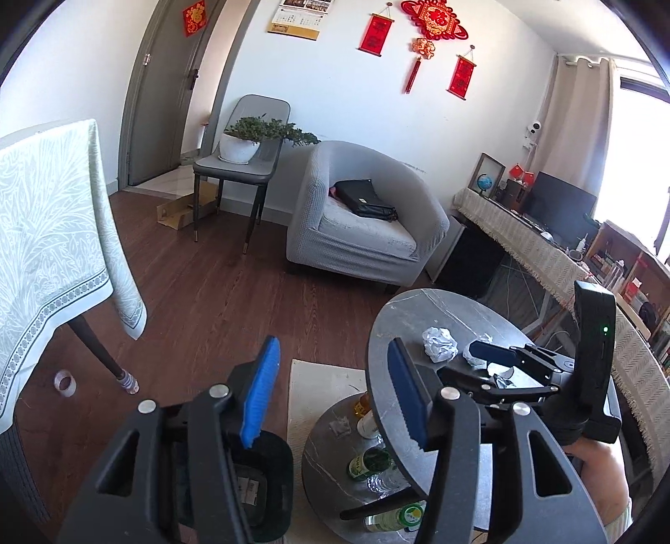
What's the depth to point [321, 204]?
Options: 103cm | 224cm | 490cm
=> 103cm
Say the depth of point [255, 278].
Options: 67cm | 38cm | 119cm | 22cm
=> 119cm
Depth reading at point [358, 437]?
Options: 40cm | 57cm
=> 57cm
Depth reading at point [167, 354]?
Options: 71cm | 38cm | 246cm | 132cm
=> 71cm
